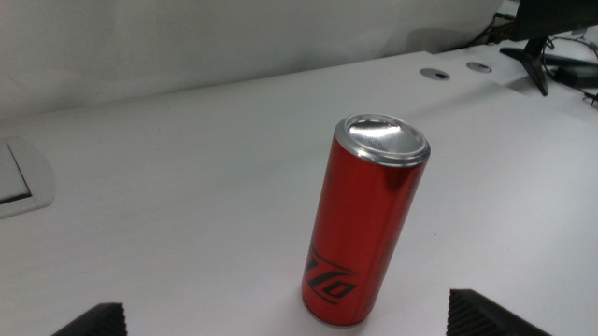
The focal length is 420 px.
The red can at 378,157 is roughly 5 cm across.
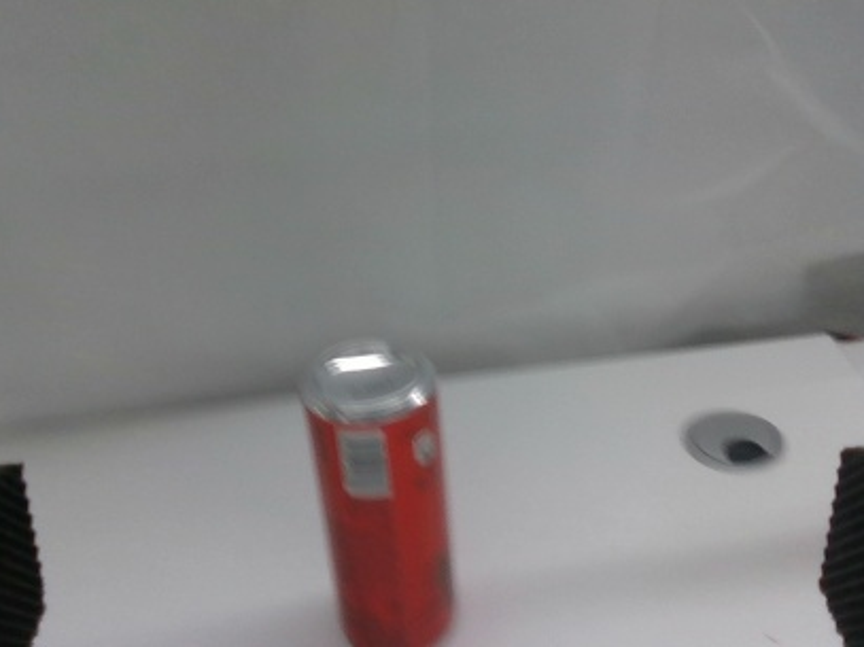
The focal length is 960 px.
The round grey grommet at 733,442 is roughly 5 cm across.
